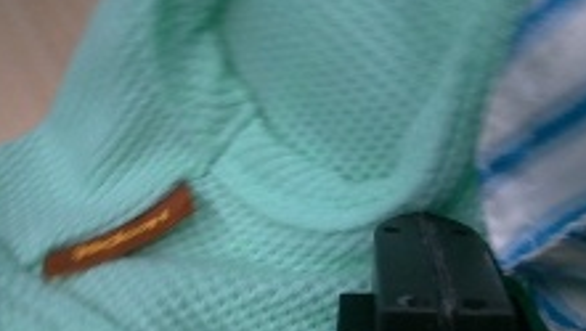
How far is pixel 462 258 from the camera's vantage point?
3.28 inches

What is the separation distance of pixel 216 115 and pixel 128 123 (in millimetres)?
20

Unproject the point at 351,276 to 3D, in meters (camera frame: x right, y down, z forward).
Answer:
(0.010, 0.019, 0.099)

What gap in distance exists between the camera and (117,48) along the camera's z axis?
5.83 inches

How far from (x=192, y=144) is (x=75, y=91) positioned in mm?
43

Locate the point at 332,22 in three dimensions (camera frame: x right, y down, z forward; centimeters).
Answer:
(0.9, -3.1, 12.8)

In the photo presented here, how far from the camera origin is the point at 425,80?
0.12 m

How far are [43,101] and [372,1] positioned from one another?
86 mm

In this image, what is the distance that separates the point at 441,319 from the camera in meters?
0.07

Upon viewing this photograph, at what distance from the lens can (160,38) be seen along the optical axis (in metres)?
0.14

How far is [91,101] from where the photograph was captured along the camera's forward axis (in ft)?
0.48

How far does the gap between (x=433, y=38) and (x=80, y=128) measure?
8.5 cm

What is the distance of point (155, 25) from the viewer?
0.15m

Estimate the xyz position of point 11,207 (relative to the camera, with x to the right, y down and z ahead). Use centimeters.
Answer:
(-6.5, 1.0, 14.2)

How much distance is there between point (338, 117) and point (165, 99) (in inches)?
1.59

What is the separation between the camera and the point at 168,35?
146 millimetres

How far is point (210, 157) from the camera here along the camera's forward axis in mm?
126

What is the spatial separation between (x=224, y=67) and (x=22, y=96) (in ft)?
0.18
